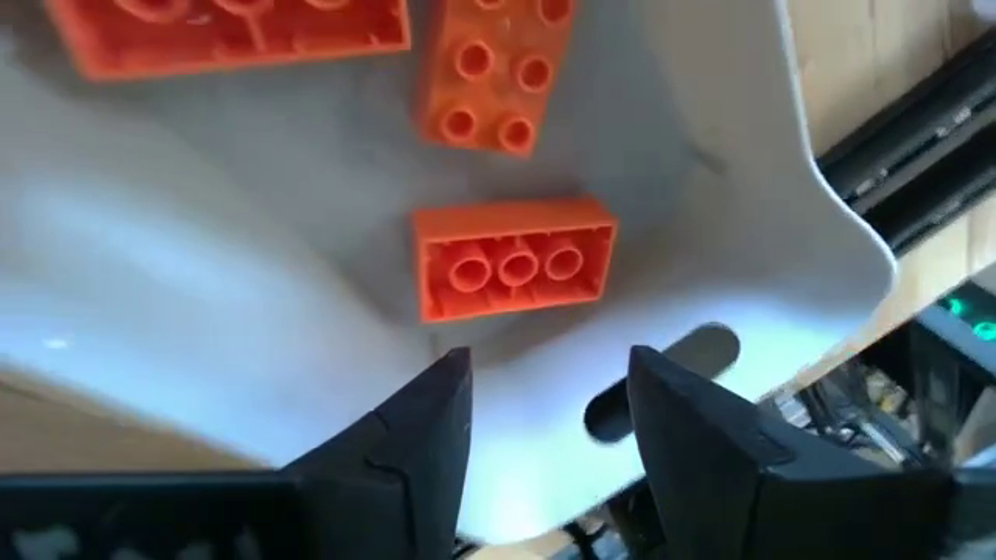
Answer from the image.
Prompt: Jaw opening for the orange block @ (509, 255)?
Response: 36 millimetres

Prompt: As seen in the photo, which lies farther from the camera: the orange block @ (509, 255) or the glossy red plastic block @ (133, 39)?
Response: The orange block

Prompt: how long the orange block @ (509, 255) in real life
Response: 64 millimetres

